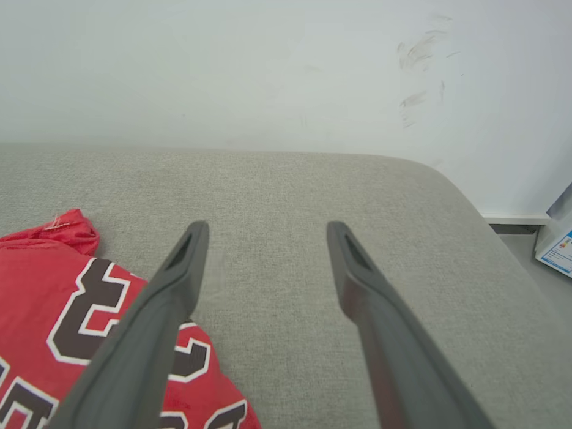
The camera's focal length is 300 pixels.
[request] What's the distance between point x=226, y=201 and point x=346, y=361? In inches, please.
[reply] 7.7in
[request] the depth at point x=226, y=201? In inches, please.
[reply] 12.9in
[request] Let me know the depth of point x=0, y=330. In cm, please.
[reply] 14.2cm
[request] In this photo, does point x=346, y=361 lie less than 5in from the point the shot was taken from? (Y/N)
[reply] N
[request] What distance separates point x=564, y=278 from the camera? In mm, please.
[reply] 789mm
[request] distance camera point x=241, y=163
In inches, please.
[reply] 15.8in
